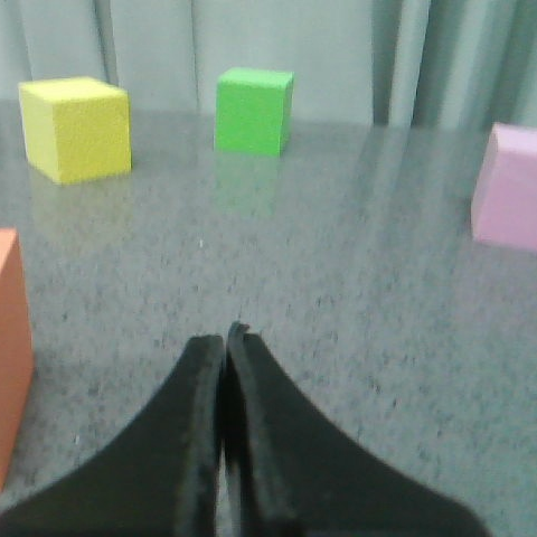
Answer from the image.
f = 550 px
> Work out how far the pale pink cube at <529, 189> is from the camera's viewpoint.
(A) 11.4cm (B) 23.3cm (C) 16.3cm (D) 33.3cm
(D)
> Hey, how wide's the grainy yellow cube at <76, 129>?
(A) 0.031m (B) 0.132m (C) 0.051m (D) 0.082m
(D)
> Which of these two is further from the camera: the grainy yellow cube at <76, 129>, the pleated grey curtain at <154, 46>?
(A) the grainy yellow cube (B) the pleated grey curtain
(B)
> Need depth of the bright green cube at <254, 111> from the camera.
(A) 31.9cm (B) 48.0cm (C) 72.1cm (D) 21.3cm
(B)
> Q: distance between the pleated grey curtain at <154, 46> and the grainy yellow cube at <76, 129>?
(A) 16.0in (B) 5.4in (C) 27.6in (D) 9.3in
(D)
